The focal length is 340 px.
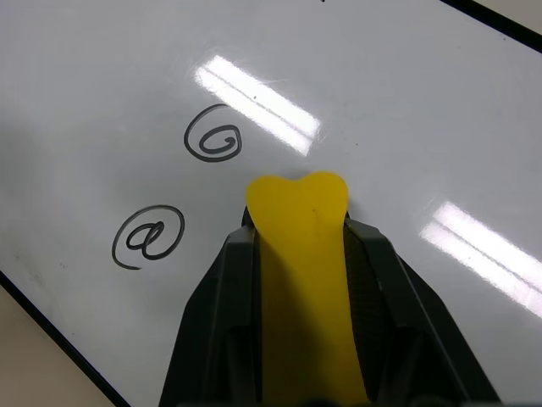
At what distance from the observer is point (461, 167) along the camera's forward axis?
120 mm

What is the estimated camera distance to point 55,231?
144 millimetres

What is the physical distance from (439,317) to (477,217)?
0.227ft

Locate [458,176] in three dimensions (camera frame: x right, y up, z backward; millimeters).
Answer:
(69, 10, -120)

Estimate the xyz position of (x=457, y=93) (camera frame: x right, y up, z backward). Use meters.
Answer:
(0.071, 0.041, -0.123)

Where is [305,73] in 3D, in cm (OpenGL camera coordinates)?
(1.5, 5.2, -13.3)

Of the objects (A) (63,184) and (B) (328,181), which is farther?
(A) (63,184)

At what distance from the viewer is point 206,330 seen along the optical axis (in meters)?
0.063

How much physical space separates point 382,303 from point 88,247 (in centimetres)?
12.4

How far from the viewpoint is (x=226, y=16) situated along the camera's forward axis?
0.139 metres

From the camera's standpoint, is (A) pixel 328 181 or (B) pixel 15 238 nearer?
(A) pixel 328 181

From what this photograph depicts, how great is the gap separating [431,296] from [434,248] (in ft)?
0.187

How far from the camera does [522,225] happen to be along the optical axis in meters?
0.115

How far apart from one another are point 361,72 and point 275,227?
3.00 inches

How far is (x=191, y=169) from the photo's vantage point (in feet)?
0.451

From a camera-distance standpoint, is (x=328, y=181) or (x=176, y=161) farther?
(x=176, y=161)

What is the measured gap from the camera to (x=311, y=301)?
0.088 metres

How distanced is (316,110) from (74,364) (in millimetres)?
144

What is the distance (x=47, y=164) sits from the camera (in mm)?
148

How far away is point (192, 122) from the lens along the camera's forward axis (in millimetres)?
139

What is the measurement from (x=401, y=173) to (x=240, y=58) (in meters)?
0.079
